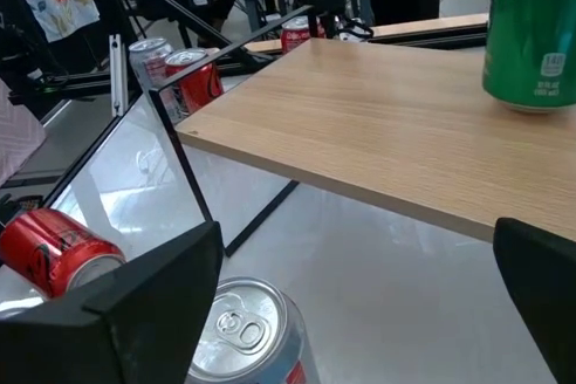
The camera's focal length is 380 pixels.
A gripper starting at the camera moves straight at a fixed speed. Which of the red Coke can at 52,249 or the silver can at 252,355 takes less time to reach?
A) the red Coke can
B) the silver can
B) the silver can
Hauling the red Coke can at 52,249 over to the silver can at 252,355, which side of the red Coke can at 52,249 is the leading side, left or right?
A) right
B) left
A) right
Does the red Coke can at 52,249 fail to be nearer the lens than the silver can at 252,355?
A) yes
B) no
A) yes
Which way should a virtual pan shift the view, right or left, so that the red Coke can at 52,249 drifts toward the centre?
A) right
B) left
B) left
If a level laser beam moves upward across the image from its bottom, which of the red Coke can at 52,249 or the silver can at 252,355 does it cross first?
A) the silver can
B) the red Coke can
A) the silver can
